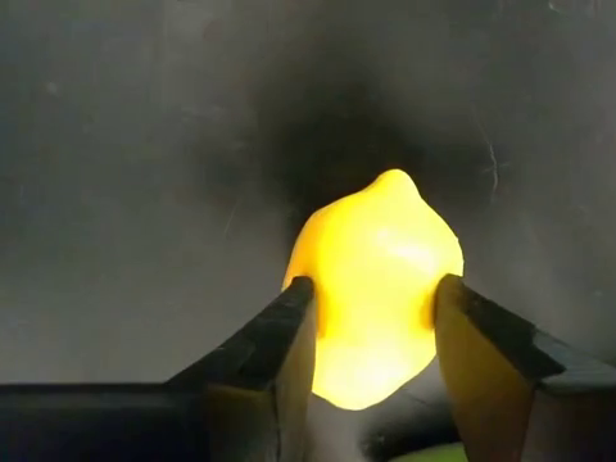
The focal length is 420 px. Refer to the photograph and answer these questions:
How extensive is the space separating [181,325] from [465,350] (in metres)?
0.120

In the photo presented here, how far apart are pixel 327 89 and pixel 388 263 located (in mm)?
67

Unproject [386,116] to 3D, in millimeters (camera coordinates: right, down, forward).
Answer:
(26, -38, 136)

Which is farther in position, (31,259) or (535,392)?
(31,259)

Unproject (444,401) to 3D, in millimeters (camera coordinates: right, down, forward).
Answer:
(57, 70, 168)

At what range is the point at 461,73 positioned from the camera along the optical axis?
0.427ft

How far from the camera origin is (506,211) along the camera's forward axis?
14.2 centimetres

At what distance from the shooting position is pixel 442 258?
10.1 cm

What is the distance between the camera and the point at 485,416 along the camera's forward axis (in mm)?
72

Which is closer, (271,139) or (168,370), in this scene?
(271,139)

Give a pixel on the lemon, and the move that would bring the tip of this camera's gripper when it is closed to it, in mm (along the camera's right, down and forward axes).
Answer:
(375, 306), offset (-4, 1, -7)

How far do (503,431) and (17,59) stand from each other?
0.566 feet

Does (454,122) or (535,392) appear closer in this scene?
(535,392)

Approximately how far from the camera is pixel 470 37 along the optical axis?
0.127 metres

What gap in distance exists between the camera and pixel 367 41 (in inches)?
5.13

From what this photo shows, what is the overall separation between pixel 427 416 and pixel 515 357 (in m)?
0.124

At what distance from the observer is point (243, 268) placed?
158 millimetres

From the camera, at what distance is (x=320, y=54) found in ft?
0.435
